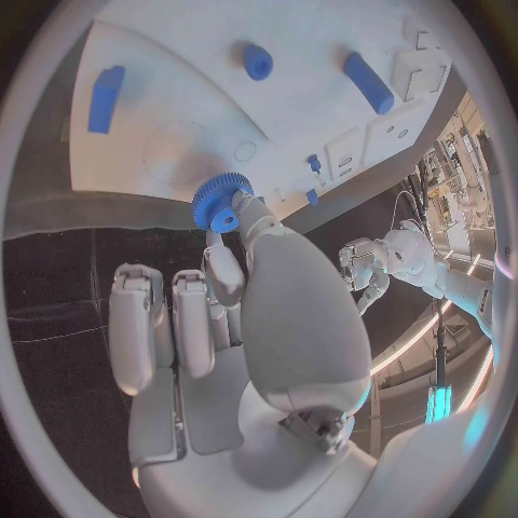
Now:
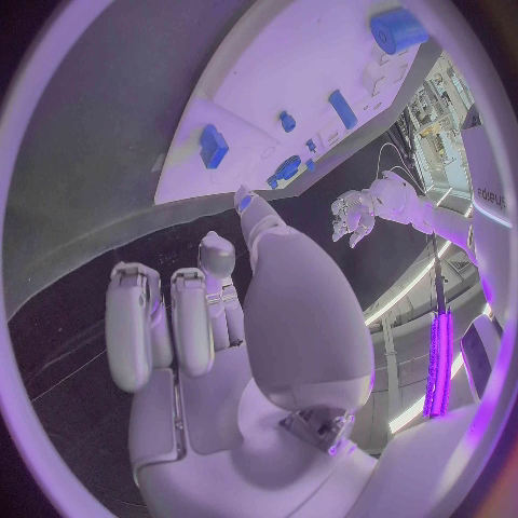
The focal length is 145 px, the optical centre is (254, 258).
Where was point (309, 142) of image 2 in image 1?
[312, 159]
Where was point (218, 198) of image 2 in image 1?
[175, 207]
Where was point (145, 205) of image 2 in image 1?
[63, 188]
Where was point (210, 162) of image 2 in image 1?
[89, 118]
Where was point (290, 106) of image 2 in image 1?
[267, 36]
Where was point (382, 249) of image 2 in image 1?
[379, 310]
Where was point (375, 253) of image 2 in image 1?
[371, 313]
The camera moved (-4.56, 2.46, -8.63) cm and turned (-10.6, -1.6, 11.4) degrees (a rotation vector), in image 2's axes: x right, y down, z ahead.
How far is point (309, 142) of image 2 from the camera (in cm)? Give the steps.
In image 1: (312, 159)
Lens distortion: too large to triangulate
Estimated depth ~ 22.6 cm
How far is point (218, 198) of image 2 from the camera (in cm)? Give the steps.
In image 1: (175, 207)
Lens distortion: too large to triangulate
Estimated depth ~ 24.7 cm
